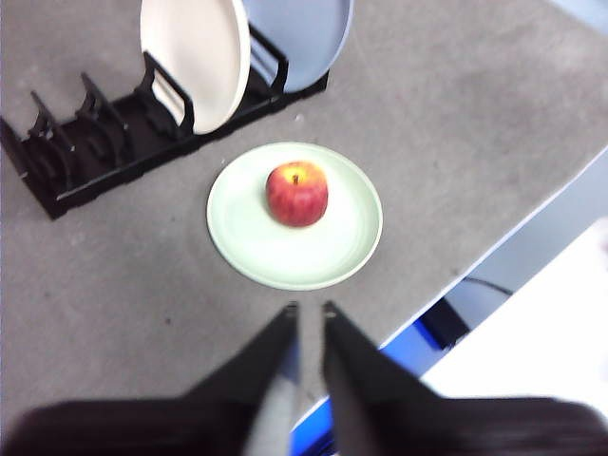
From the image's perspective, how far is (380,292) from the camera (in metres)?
0.48

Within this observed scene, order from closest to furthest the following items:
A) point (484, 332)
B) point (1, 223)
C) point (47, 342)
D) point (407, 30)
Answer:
point (47, 342)
point (1, 223)
point (484, 332)
point (407, 30)

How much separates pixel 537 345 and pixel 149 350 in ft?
1.44

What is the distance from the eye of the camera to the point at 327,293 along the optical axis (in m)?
0.47

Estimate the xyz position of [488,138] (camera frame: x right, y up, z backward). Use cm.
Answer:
(25.2, 12.8, -61.5)

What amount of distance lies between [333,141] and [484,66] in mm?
306

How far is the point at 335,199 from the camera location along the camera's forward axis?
52.8 cm

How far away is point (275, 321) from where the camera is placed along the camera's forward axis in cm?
11.6

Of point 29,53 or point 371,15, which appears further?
point 371,15

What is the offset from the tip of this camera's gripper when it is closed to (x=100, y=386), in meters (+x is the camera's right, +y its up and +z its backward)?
(-0.194, -0.118, -0.266)

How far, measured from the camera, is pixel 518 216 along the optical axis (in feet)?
1.80

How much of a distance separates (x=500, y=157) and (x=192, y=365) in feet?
1.56

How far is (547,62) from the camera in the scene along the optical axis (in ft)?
2.36

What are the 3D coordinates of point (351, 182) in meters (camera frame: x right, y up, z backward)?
(0.051, 0.057, -0.536)

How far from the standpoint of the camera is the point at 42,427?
0.174ft

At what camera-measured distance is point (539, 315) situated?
54.1 centimetres

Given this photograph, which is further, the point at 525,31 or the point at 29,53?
the point at 525,31

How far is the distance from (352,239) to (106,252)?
0.27 m

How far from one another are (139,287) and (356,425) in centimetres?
41.2

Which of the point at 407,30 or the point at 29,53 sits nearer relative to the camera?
the point at 29,53

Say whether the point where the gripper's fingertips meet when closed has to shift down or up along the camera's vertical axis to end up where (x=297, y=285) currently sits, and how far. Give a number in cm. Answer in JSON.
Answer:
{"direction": "down", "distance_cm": 3.4}

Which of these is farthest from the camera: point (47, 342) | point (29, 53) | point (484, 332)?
point (29, 53)

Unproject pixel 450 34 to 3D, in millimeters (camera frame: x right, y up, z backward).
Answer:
(235, 327, -731)

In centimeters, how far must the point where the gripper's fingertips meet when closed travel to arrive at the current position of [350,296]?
34.3

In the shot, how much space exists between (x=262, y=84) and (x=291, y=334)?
53.8cm

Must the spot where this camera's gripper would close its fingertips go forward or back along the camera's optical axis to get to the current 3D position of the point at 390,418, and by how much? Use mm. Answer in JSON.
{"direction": "back", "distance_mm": 69}

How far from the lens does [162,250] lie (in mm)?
476
